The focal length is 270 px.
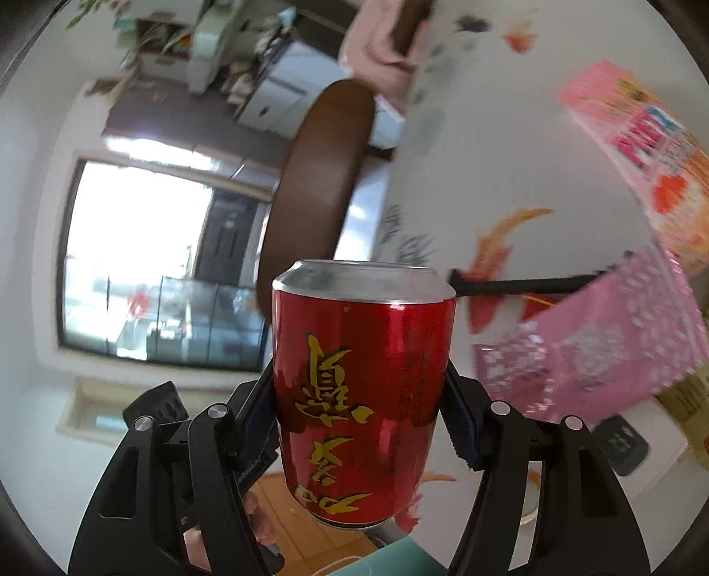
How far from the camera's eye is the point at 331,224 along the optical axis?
488mm

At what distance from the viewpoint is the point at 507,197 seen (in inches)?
8.18

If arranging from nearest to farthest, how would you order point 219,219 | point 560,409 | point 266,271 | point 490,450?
point 490,450
point 560,409
point 266,271
point 219,219

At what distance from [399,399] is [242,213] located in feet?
8.57

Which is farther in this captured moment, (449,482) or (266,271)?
(266,271)

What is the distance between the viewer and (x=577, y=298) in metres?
0.13

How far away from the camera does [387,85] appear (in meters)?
0.38

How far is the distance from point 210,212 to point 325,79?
5.872 feet

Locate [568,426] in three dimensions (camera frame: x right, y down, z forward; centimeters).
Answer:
(6.9, 4.6, 6.1)

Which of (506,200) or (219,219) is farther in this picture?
(219,219)

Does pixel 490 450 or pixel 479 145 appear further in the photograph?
pixel 479 145

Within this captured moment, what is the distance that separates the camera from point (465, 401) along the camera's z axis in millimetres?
83

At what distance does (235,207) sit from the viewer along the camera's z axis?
2277 mm

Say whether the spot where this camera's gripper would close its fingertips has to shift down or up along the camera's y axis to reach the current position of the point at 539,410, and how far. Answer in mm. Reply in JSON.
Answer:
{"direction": "down", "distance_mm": 41}

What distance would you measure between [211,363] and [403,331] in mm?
2850

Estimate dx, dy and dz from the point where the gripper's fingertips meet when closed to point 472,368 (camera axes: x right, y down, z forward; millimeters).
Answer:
(95, 32, 79)

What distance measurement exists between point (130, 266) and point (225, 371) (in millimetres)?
1376

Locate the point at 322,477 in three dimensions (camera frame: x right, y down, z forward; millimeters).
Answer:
(-13, 68, 79)

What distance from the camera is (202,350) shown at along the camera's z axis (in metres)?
2.32

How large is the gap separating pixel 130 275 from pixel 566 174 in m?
2.72

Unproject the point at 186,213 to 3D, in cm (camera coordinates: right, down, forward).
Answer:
(-149.8, -64.4, 197.8)

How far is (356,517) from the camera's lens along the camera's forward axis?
0.08 metres

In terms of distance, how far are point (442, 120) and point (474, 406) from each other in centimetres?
32.2

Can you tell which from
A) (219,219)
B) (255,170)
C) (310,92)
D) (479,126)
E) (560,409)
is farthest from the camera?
(219,219)

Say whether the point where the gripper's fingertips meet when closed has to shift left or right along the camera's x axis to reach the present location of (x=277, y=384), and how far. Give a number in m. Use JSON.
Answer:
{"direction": "left", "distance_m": 0.029}

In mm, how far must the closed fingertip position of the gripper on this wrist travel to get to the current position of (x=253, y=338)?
2740

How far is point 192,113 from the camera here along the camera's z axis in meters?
1.15
